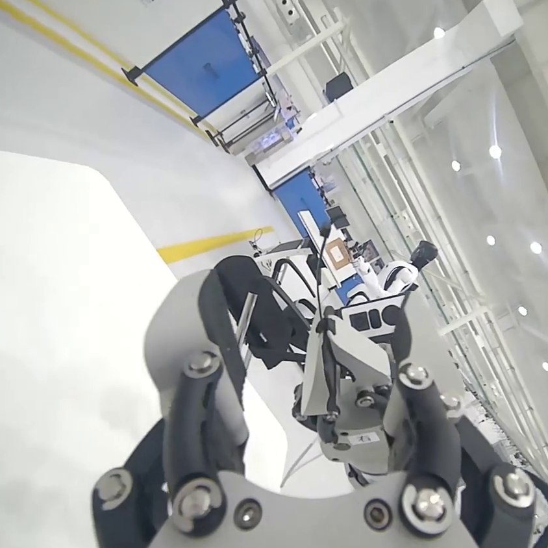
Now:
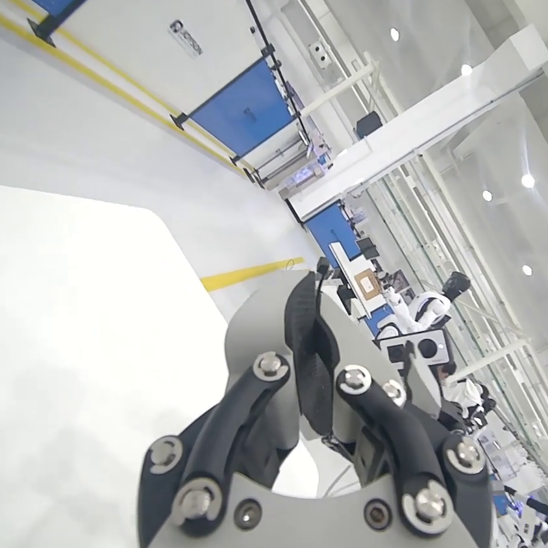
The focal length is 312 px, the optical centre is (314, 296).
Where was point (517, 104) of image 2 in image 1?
[488, 71]
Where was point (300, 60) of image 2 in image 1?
[266, 13]
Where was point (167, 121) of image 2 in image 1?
[119, 75]
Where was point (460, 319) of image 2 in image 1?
[427, 288]
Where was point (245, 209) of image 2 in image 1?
[210, 175]
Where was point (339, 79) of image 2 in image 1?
[308, 36]
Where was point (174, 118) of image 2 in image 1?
[127, 72]
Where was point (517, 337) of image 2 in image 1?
[479, 305]
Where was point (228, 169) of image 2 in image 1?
[189, 130]
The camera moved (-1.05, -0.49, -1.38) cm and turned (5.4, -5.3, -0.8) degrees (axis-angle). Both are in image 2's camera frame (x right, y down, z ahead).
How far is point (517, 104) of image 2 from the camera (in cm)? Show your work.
Same point in image 1: (488, 71)
Lens distortion: too large to triangulate
Depth: about 357.0 cm
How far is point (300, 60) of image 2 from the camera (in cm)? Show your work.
Same point in image 1: (266, 13)
Lens distortion: too large to triangulate
Depth: about 447.0 cm
